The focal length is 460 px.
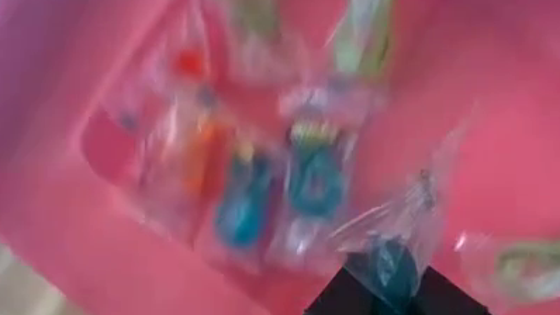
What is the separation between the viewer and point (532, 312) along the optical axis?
0.18 metres

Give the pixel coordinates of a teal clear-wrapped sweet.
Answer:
(383, 270)

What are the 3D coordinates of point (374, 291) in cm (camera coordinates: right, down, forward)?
(1.8, 2.5, 8.2)

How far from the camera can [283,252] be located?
0.642ft

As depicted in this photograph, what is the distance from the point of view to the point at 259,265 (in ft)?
0.66

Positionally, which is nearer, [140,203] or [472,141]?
[472,141]

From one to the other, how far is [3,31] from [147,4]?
60mm

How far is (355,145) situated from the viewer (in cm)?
19.5

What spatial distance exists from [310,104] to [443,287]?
4.87 inches

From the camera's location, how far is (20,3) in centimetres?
17.1

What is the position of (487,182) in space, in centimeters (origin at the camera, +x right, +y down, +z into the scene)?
(8.9, 1.0, 18.5)

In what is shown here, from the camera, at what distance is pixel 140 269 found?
20.1cm

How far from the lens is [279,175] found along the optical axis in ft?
0.64

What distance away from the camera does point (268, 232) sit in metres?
0.20

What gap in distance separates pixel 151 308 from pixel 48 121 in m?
0.10

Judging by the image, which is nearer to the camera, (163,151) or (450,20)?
(450,20)

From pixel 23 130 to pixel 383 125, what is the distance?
5.94 inches
